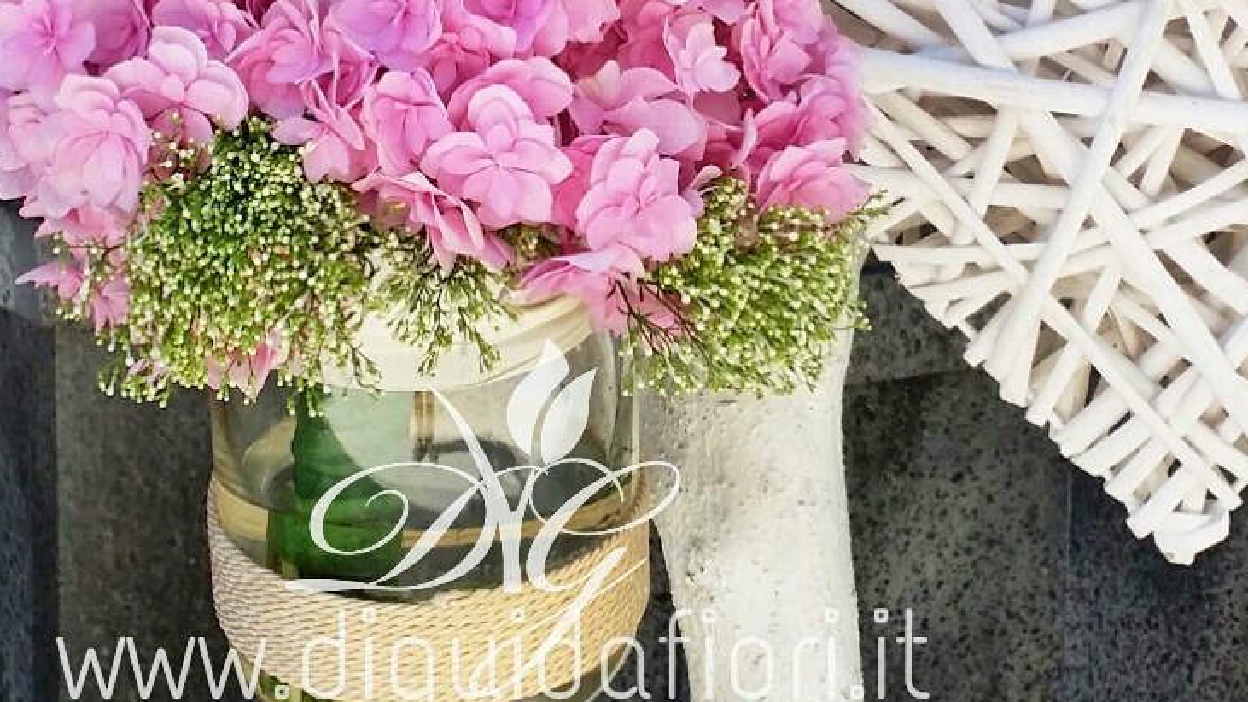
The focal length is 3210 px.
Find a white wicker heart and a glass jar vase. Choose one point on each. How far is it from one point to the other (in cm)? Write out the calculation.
White wicker heart: at (1204, 117), depth ~ 79.1 cm
Glass jar vase: at (436, 540), depth ~ 74.9 cm
Gap across the image ~ 20.9 cm
Depth gap = 79.1 - 74.9 = 4.2 cm
Distance = sqrt(gap across the image**2 + depth gap**2) = sqrt(20.9**2 + 4.2**2) = 21.3 cm
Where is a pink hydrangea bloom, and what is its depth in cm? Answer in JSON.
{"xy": [427, 74], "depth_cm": 67.8}
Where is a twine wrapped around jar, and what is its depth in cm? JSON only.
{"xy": [436, 631], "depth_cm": 75.0}
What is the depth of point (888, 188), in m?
0.819
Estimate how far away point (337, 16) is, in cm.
67.8
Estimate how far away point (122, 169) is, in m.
0.678
